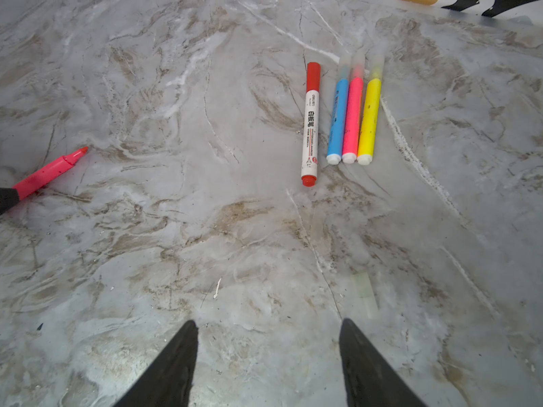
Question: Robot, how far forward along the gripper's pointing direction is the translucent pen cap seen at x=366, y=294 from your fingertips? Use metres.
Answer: 0.089 metres.

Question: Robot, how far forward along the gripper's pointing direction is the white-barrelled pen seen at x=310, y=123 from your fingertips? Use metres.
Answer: 0.203 metres.

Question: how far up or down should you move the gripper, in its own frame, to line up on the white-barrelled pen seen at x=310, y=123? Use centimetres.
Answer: Up: 4.6 centimetres.

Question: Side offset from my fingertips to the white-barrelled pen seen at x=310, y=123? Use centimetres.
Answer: Right: 5.0 centimetres.

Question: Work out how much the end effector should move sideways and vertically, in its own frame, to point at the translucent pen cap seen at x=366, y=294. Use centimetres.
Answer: Right: 9.1 centimetres, down: 7.9 centimetres.

